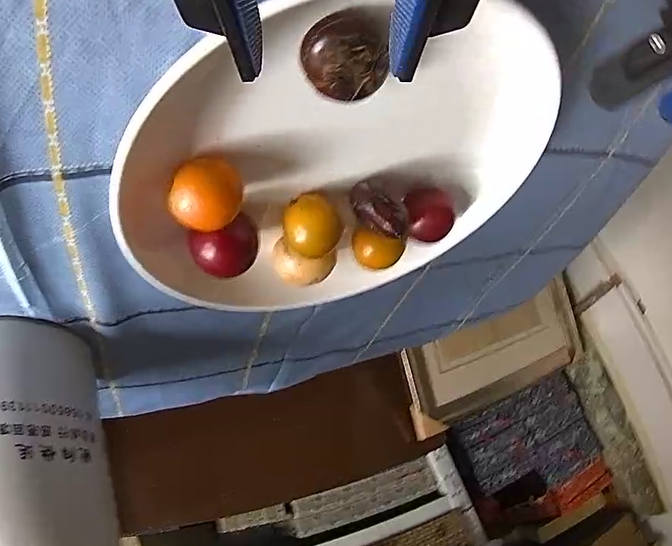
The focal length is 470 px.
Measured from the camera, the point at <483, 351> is 130.2 centimeters away.
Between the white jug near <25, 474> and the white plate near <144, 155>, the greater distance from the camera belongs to the white jug.
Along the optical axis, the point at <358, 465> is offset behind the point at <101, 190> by 91.4 centimeters.
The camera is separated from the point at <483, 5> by 16.8 centimeters.
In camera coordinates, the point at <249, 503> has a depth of 102.4 centimeters.
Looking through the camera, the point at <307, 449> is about 112.2 centimeters away.
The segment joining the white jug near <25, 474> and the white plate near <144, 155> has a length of 24.7 centimeters.
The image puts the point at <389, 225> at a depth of 28.6 centimeters.
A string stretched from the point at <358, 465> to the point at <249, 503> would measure 29.2 centimeters.
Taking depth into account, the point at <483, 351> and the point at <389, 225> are 112.1 centimeters apart.
